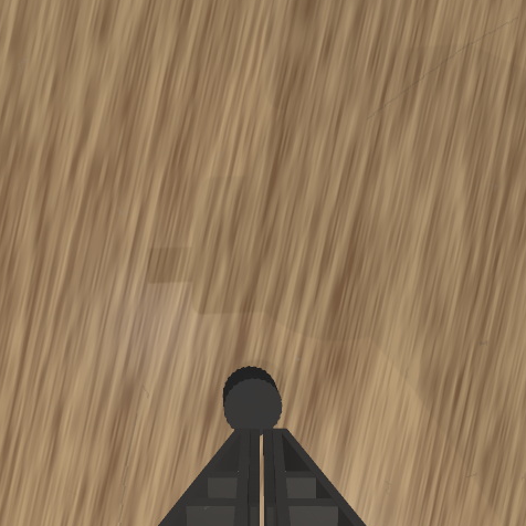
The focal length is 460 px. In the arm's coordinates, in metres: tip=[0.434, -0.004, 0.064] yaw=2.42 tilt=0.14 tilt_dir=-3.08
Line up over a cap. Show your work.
Cap: at (251, 399)
Spot straight below the gripper: (238, 341)
Gap right in the image ≈ 0.004 m
Gap up in the image ≈ -0.020 m
Image right, in the arm's axes = (cos(yaw), sin(yaw)) = (cos(2.42), sin(2.42)) = (-0.751, 0.661)
Image up, in the arm's axes = (-sin(yaw), cos(yaw)) = (-0.661, -0.751)
Move = gap right * image right + gap up * image up = 0.004 * (-0.751, 0.661) + (-0.020) * (-0.661, -0.751) = (0.010, 0.018) m
New position = tip + move = (0.434, -0.004) + (0.010, 0.018) = (0.444, 0.014) m
Distance to move = sqrt(0.010^2 + 0.018^2) = 0.021 m
Lined up before the move (within 0.02 m)? 0.021 >= 0.02, so no
